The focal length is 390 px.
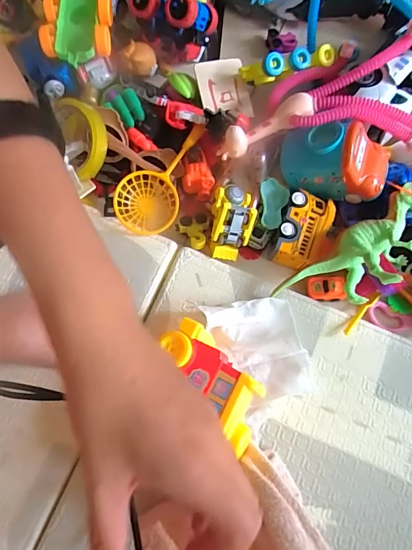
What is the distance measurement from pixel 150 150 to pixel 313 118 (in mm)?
197

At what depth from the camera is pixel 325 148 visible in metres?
0.425

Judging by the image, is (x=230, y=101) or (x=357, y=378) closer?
(x=357, y=378)

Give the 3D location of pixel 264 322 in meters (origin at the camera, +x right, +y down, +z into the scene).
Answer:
(0.065, 0.053, 0.430)

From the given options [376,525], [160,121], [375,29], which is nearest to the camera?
[376,525]

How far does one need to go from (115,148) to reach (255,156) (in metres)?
0.172

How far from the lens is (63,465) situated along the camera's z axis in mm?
406

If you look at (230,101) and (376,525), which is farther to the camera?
(230,101)

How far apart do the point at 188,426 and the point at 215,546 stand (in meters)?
0.057

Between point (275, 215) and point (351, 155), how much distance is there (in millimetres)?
111

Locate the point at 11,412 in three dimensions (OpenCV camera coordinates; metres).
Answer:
(-0.208, 0.146, 0.415)

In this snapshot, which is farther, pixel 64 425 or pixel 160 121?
pixel 160 121

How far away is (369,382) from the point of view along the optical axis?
42.8cm

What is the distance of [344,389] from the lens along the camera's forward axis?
427 mm

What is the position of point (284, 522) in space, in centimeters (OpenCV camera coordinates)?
(4.8, 15.2, 23.9)

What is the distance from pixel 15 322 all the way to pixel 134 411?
0.887 feet

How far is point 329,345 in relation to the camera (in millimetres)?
441

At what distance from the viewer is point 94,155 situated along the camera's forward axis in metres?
0.473

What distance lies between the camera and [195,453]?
0.178 meters

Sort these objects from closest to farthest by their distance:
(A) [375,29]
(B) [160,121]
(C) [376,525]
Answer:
(C) [376,525] < (B) [160,121] < (A) [375,29]

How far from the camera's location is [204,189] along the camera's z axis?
0.484 meters

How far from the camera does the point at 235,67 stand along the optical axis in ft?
1.633

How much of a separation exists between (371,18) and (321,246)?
393 millimetres
